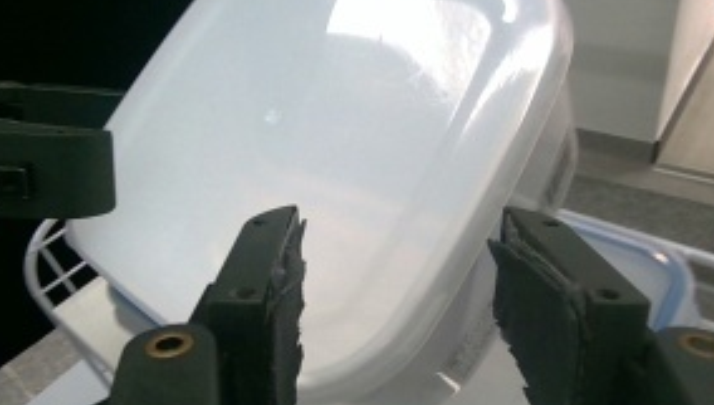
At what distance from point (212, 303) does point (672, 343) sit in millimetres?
59

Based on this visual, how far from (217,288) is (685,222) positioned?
1589mm

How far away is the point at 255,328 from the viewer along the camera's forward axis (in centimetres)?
7.3

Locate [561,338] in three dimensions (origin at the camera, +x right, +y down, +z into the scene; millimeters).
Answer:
(29, 19, 77)

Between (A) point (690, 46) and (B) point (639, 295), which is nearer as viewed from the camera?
(B) point (639, 295)

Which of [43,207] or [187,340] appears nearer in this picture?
[187,340]

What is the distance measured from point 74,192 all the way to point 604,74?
1.677 meters

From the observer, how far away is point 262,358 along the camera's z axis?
7.4 cm

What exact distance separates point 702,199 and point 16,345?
176.2cm

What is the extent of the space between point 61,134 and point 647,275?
17.6 centimetres

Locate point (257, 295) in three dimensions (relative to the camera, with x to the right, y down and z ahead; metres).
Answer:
(-0.013, 0.013, 0.074)

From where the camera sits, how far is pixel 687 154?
1.610 metres

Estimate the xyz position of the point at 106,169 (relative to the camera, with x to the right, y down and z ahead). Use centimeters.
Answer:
(-6.4, -0.8, 14.0)

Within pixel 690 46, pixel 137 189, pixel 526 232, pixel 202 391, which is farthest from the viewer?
pixel 690 46

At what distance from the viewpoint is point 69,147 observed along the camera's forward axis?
12.2 centimetres

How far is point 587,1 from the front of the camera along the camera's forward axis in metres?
1.476

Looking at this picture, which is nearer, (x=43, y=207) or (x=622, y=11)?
(x=43, y=207)

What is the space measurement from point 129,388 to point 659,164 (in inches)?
70.49

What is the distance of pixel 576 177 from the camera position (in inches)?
63.39

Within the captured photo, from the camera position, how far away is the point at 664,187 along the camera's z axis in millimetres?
1522

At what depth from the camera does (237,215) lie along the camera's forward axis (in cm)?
19.9

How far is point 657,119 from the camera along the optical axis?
1.557 m

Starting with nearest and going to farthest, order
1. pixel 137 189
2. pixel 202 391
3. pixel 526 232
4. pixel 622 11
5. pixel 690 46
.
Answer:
pixel 202 391 → pixel 526 232 → pixel 137 189 → pixel 622 11 → pixel 690 46
